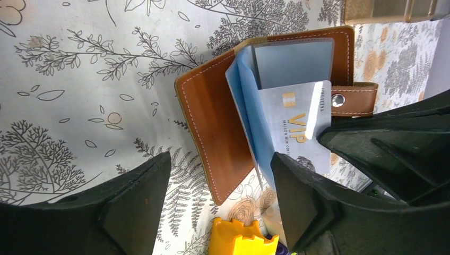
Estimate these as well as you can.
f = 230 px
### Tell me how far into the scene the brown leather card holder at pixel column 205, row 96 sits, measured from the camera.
About 0.138m from the camera.

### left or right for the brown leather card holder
Should be left.

